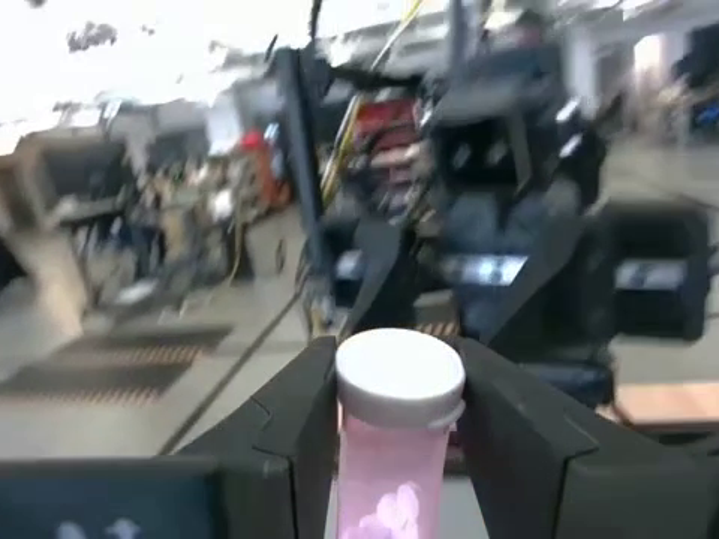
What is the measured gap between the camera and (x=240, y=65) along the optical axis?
13.452 feet

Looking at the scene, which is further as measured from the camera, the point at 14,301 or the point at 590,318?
the point at 14,301

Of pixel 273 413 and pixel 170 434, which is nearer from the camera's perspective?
pixel 273 413

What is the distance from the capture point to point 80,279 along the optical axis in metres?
3.677

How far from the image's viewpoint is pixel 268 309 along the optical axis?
3.411m

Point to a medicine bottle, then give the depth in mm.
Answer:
(391, 448), 94 mm

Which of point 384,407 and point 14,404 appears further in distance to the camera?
point 14,404

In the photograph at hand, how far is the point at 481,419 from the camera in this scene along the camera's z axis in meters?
0.087

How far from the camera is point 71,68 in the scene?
3.870m

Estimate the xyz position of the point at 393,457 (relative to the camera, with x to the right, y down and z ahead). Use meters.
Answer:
(0.007, 0.037, 0.095)

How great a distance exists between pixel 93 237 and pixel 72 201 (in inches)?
11.92

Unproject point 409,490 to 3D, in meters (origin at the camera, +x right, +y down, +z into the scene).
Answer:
(0.010, 0.046, 0.099)

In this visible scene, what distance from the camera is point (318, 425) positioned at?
0.078 meters

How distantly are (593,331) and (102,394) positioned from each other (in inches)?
114.48

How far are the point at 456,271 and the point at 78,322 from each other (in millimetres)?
4199

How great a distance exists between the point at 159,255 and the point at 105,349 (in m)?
0.933

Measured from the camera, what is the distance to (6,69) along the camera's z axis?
12.354 feet

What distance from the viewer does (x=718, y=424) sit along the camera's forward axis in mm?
506
